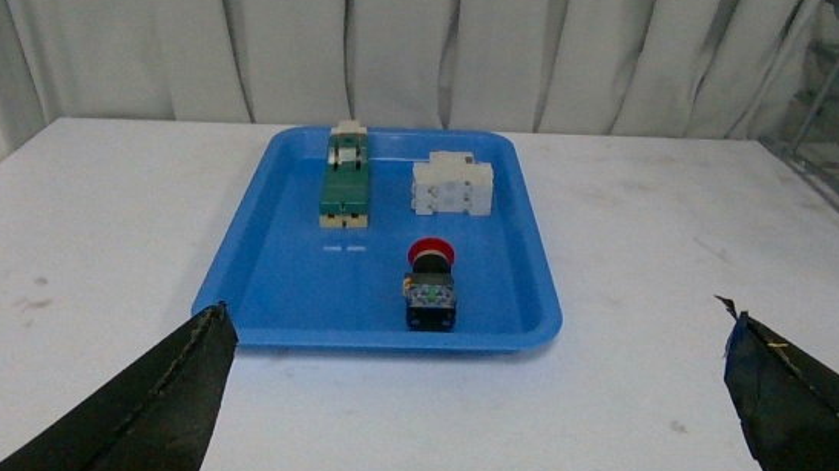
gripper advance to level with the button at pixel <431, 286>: 27.8 cm
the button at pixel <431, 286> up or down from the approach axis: down
